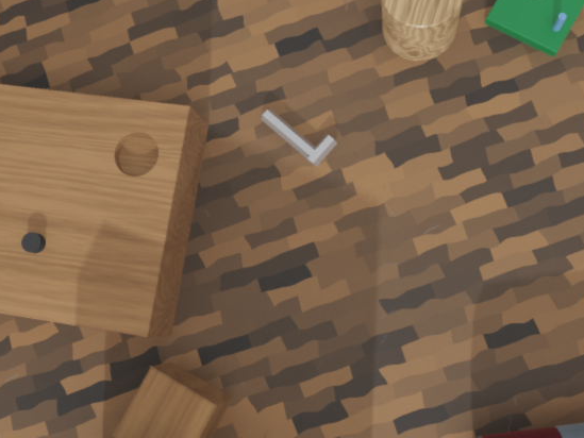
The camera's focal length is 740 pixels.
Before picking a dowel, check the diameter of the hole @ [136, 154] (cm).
2.5 centimeters.
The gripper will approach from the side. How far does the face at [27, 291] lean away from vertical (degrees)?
90 degrees.
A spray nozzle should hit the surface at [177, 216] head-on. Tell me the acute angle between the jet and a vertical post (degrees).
90 degrees.
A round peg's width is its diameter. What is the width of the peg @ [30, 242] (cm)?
1.1 centimeters.
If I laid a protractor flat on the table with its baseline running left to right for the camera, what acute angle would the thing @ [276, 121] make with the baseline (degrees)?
42 degrees.
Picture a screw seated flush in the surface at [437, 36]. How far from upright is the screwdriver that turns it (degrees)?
90 degrees.
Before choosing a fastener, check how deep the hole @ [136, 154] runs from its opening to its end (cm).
0.7 centimeters.
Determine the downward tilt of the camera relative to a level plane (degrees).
79 degrees.
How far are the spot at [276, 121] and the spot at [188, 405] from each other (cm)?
16.6 centimeters.
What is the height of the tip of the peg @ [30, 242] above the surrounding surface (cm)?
0.6 centimeters.
